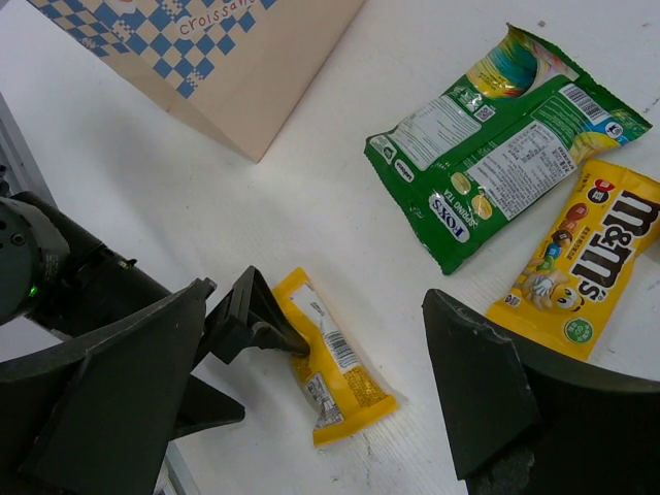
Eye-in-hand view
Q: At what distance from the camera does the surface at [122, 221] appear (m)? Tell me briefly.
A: Somewhere near 0.445 metres.
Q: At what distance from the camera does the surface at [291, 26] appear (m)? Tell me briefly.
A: Somewhere near 0.339 metres.
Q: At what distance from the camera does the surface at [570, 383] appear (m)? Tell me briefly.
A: Somewhere near 0.066 metres.
